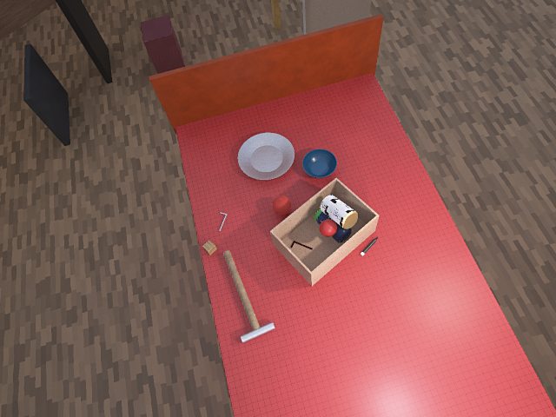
From where the picture was taken, the plate near column 266, row 155 is about 1.7 meters away.
The vector from the bowl near column 320, row 163 to the hammer near column 247, row 304 has a length of 0.6 meters.
In camera coordinates, the can near column 339, row 212 has a depth of 1.4 meters.
